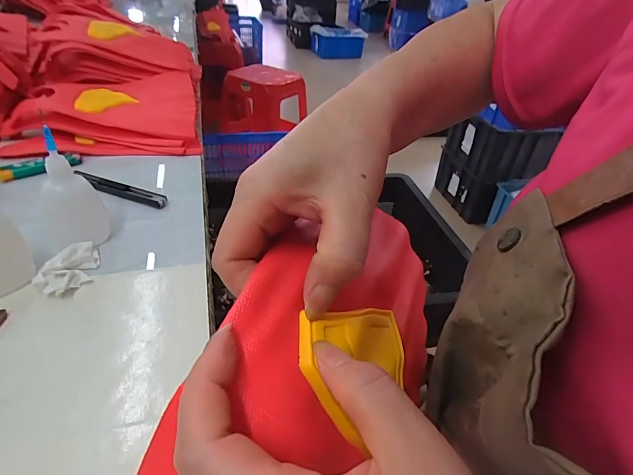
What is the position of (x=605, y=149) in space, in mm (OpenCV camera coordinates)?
(125, -38, 162)

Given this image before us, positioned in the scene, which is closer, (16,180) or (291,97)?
(16,180)

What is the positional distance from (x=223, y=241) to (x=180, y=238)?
191mm

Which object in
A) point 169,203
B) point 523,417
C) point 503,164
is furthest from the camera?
point 503,164

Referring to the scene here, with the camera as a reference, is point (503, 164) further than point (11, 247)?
Yes

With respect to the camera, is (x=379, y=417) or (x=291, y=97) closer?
(x=379, y=417)

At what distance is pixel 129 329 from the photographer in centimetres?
26.6

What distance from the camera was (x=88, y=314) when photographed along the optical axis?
27.3 centimetres

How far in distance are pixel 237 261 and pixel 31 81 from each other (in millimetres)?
614

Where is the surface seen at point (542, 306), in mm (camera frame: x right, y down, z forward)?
(90, 28, 152)

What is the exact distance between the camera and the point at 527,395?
0.378ft

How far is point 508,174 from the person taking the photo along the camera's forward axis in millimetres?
1655

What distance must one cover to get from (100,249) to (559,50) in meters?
0.372

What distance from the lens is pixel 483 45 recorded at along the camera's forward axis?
10.97 inches

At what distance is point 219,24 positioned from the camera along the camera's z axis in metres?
2.130

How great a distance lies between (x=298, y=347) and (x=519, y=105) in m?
0.232

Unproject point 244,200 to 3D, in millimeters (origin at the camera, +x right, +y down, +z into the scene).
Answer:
(-34, -17, 177)

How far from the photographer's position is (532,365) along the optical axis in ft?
0.395

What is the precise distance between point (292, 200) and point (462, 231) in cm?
174.1

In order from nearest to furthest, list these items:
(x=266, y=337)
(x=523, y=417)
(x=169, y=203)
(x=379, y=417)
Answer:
(x=523, y=417) < (x=379, y=417) < (x=266, y=337) < (x=169, y=203)

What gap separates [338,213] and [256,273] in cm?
4.7

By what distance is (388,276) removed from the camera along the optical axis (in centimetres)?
24.0

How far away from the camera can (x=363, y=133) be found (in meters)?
0.187
